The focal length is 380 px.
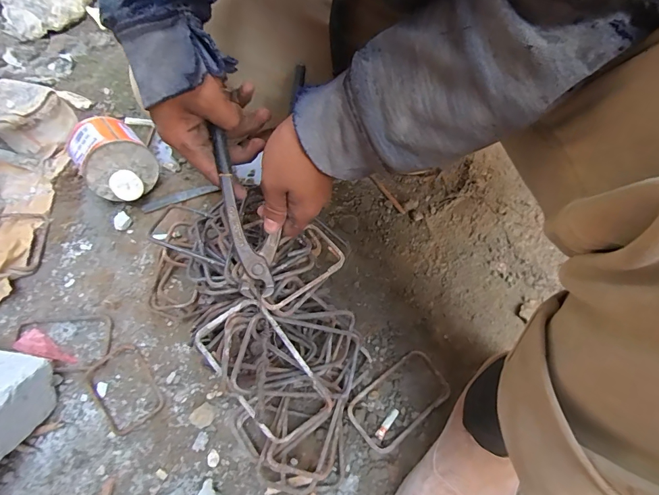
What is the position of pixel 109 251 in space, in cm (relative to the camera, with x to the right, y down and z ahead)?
(-31.4, 0.5, 58.4)

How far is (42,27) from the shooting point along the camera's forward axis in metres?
0.87

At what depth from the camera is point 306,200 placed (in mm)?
326

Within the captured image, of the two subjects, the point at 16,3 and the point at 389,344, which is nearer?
the point at 389,344

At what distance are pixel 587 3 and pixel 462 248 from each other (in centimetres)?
43.4

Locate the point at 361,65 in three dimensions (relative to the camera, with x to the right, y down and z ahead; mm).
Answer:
(22, -119, 246)

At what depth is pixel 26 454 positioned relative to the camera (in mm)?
459

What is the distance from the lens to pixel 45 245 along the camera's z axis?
1.947 feet

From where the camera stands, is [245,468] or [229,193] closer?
[229,193]

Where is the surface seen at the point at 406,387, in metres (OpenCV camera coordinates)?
(0.098, 0.174, 0.464)

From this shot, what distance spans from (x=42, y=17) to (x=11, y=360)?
78.3 centimetres

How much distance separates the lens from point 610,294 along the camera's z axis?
0.14 meters

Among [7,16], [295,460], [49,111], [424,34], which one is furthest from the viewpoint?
[7,16]

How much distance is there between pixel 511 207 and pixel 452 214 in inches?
3.70

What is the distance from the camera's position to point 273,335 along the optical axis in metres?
0.37

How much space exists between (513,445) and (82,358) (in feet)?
1.69

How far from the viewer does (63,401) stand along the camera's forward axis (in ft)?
1.61

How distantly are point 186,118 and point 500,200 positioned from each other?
473mm

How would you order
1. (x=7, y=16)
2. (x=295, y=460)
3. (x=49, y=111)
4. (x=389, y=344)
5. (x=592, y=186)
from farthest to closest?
1. (x=7, y=16)
2. (x=49, y=111)
3. (x=389, y=344)
4. (x=295, y=460)
5. (x=592, y=186)

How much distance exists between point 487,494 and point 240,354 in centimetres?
26.8

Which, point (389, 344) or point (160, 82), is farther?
point (389, 344)

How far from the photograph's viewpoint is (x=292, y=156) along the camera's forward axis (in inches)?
11.87

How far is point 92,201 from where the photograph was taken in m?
0.65
